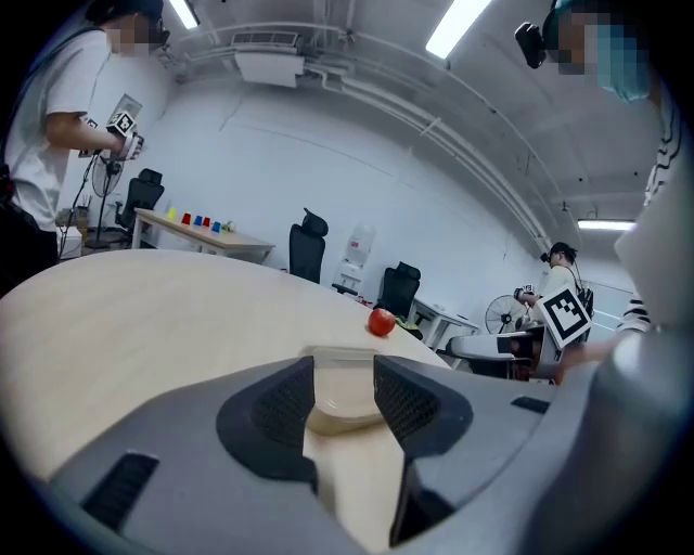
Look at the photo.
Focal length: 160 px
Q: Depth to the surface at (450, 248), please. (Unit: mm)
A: About 2210mm.
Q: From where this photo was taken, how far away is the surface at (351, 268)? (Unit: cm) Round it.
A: About 182cm.
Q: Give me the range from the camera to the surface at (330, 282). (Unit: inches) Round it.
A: About 80in.
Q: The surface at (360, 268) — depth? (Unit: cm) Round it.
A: About 195cm.
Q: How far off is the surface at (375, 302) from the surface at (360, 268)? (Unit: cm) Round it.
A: About 54cm.
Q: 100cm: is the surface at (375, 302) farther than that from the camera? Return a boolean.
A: True
